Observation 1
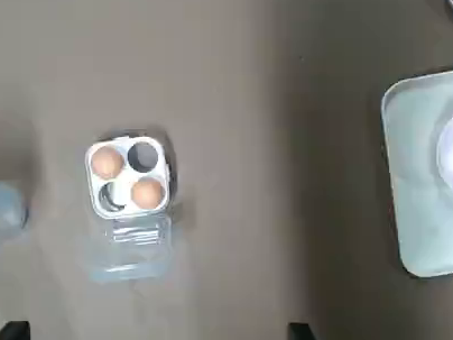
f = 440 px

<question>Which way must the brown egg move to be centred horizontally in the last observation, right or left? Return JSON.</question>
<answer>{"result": "right"}</answer>
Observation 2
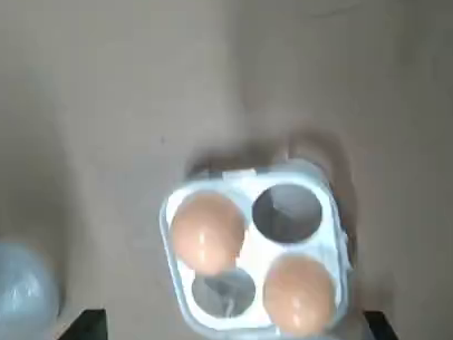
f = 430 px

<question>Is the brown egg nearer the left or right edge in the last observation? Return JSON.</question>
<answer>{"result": "right"}</answer>
